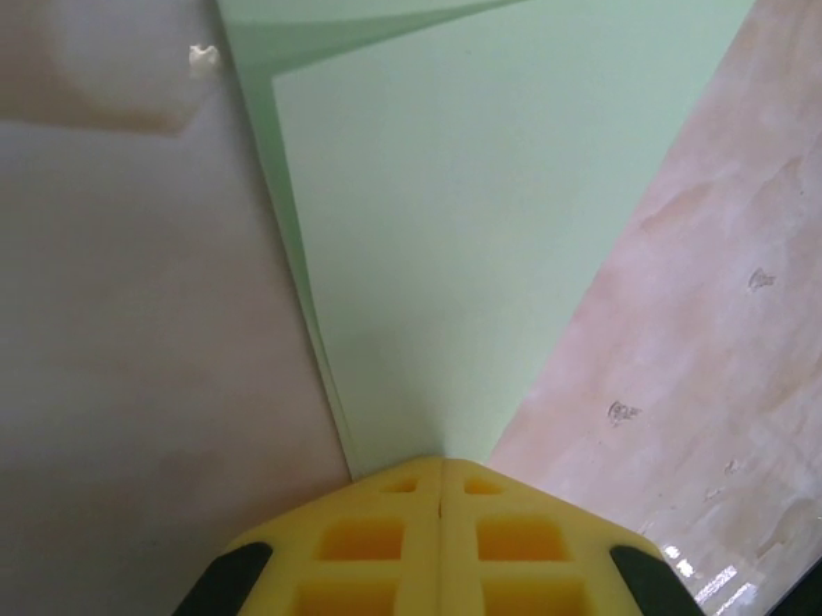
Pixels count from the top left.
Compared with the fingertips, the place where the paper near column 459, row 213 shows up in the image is higher.
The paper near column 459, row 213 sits 5 centimetres from the gripper's fingertips.
